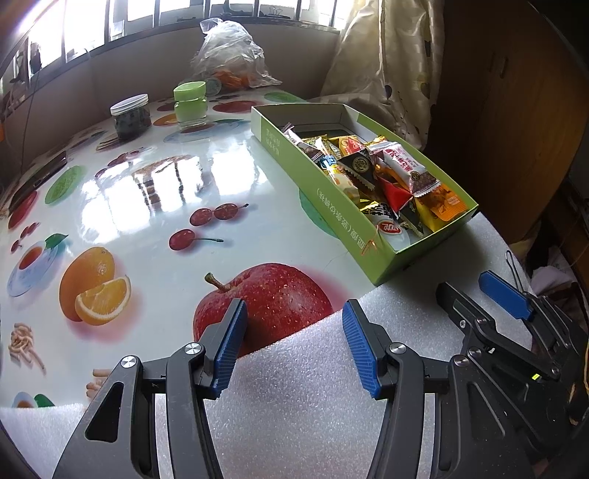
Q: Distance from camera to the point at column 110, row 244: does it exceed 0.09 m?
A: yep
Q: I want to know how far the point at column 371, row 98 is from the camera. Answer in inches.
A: 21.3 in
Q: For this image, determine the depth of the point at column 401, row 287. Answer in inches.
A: 5.5 in
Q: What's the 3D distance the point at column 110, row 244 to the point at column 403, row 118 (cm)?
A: 69.4 cm
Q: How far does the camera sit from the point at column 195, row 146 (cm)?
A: 24.3 cm
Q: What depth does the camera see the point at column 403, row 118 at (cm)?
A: 51.0 cm
